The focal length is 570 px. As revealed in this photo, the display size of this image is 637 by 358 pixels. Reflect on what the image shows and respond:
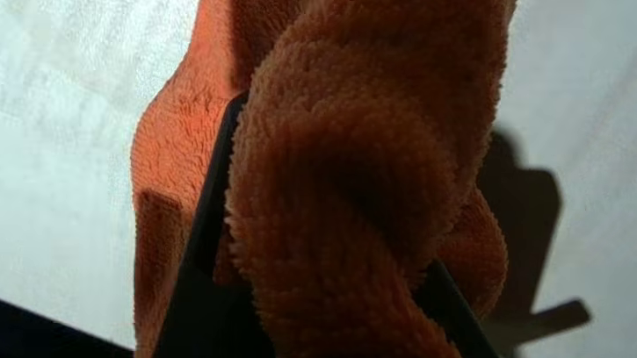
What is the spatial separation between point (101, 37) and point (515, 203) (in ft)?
0.470

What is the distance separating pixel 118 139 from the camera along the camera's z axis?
18.3cm

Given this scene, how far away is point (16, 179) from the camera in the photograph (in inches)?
7.41

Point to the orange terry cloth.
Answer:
[370,82]

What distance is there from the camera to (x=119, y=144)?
0.184 m

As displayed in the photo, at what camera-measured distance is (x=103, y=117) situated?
0.181 metres

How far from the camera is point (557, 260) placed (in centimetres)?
19.7

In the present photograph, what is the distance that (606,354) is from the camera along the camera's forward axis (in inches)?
8.16

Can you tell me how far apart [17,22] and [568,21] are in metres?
0.171

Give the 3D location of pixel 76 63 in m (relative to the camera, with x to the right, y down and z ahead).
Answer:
(-0.079, -0.038, 0.175)

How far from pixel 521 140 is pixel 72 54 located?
0.477 ft

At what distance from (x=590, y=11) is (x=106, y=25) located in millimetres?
146

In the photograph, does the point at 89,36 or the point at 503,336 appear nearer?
the point at 89,36

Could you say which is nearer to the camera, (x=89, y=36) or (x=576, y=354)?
(x=89, y=36)

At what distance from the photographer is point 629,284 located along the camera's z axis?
19.9cm

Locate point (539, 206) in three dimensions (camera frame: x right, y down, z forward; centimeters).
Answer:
(7.0, 0.8, 19.2)

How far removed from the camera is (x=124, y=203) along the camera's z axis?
7.52 inches
